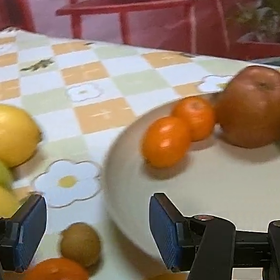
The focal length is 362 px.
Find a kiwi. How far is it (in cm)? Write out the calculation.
Position in the image: (81, 244)
Edges: (61, 232), (101, 255)
Size in the image = sqrt((101 - 61)^2 + (255 - 232)^2) = 46 px
Physical size: about 2.7 cm
Distance from the camera = focal length * physical size / size in the image = 362 * 2.7 / 46 = 21.2 cm
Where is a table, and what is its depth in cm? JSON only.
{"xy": [162, 69], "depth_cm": 43.4}
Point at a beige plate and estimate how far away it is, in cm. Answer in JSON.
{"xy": [239, 200], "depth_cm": 23.1}
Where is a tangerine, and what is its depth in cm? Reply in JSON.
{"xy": [57, 279], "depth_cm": 17.5}
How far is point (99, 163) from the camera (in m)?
0.30
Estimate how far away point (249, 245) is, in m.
0.09
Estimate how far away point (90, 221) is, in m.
0.24
